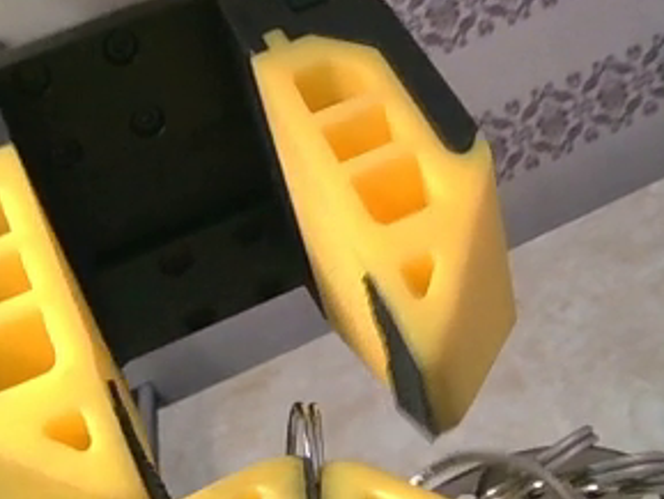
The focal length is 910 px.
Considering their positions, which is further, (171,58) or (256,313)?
(256,313)

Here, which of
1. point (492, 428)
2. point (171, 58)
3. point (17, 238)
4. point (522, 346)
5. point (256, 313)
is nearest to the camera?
point (17, 238)

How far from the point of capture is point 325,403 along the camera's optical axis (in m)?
0.70

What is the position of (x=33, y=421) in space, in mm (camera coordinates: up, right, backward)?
(-21, -36, -111)

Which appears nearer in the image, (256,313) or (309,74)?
(309,74)

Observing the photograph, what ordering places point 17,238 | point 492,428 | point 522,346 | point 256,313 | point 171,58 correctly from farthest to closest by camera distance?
point 256,313 → point 522,346 → point 492,428 → point 171,58 → point 17,238

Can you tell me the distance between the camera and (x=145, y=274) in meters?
0.18

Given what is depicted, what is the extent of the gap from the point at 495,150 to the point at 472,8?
0.13 meters

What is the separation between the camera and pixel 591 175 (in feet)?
2.73

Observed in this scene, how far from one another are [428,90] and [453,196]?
21 millimetres

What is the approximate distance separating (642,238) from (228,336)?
1.182 ft

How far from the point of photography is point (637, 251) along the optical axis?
708 millimetres

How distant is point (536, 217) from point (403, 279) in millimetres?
738

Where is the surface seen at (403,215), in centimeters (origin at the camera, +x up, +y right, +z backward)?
(0.5, 1.0, -13.4)

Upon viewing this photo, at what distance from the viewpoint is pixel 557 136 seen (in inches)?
31.92

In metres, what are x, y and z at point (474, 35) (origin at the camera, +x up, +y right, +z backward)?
(0.182, 0.121, -0.760)

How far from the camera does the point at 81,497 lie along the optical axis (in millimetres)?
107

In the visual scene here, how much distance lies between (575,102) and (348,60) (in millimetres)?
699

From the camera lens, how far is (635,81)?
2.640ft

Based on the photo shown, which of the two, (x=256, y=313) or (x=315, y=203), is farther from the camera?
(x=256, y=313)

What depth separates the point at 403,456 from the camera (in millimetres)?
615

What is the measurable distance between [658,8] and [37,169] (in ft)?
2.40

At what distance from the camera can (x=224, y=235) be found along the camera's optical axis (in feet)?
0.59
